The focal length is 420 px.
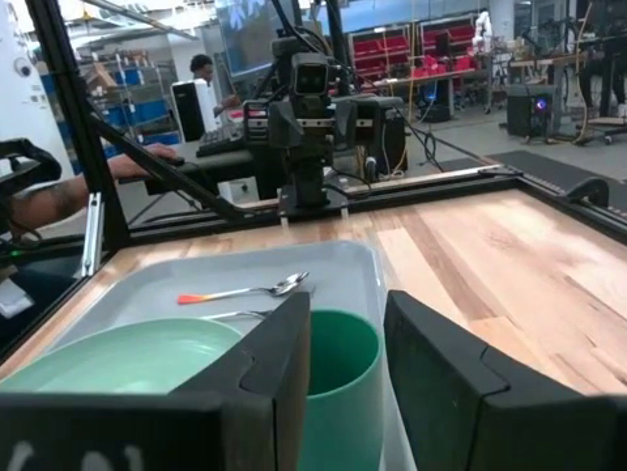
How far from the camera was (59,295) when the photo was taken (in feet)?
2.002

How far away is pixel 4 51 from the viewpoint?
2588 mm

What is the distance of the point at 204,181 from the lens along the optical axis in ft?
3.604

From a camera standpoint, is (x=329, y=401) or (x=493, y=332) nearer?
(x=329, y=401)

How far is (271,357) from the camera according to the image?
0.070 m

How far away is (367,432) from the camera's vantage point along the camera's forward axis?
0.213 metres

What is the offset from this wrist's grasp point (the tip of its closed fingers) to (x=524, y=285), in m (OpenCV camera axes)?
(0.228, 0.038, 0.369)

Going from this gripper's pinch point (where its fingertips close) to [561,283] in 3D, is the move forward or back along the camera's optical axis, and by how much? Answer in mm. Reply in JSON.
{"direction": "forward", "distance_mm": 364}

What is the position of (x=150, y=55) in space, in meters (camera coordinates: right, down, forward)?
(-1.584, -1.747, 4.081)

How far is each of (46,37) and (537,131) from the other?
17.230ft

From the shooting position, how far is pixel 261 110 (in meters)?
0.570

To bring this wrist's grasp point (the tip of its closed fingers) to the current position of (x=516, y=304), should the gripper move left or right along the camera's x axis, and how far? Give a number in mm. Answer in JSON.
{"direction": "right", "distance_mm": 204}

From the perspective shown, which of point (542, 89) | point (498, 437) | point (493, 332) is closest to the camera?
point (498, 437)

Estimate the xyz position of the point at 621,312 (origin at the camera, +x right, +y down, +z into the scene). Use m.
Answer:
(0.297, 0.074, 0.409)

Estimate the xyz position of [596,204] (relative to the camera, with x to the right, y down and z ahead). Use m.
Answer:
(0.432, -0.047, 0.648)

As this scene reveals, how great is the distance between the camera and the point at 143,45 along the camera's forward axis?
4.039 meters

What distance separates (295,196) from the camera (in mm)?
779

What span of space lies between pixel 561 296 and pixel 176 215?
0.651 metres

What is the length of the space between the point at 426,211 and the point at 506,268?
0.254m

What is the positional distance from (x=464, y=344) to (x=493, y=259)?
1.702 ft

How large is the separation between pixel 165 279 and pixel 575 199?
2.087 ft

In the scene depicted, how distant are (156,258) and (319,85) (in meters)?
0.386

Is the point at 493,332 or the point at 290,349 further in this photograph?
the point at 493,332

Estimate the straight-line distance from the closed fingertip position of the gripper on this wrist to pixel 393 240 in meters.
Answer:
0.557

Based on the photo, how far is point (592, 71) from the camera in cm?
459.4

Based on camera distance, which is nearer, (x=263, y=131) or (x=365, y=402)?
(x=365, y=402)

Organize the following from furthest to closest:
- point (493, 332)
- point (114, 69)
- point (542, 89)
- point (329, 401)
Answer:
point (542, 89), point (114, 69), point (493, 332), point (329, 401)
